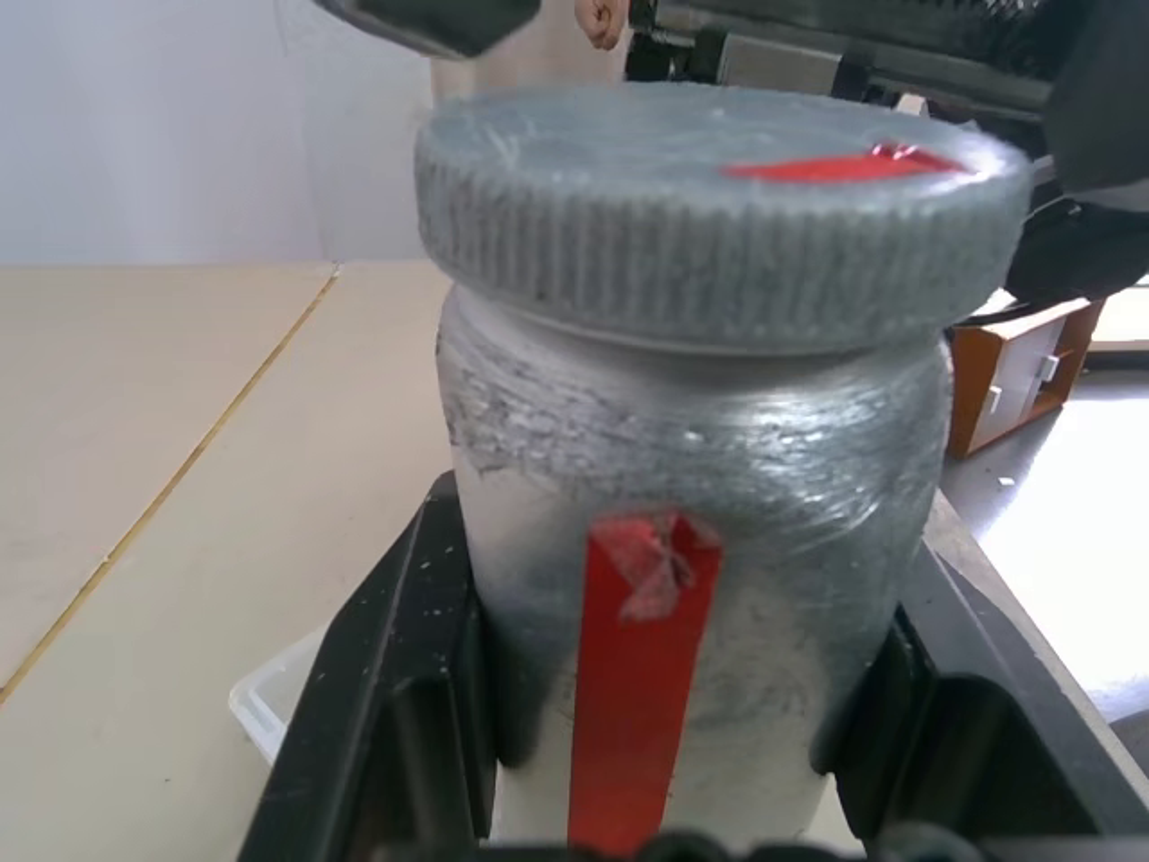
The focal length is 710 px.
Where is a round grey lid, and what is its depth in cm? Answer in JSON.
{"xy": [659, 214], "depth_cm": 4.9}
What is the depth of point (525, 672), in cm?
6.4
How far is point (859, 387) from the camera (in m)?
0.053
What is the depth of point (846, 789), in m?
0.070
